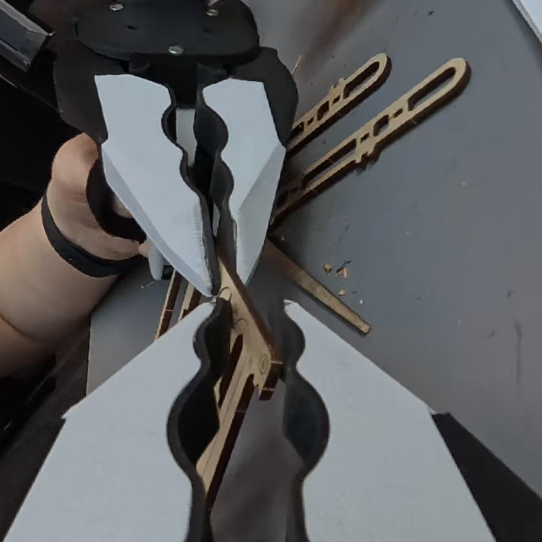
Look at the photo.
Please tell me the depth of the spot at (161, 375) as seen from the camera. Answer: 0.102 m
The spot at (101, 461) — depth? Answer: 0.081 m
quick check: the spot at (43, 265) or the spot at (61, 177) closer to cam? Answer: the spot at (61, 177)
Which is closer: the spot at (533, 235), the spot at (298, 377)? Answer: the spot at (298, 377)
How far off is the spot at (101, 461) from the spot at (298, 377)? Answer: 0.038 m
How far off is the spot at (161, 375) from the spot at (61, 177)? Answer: 0.187 m
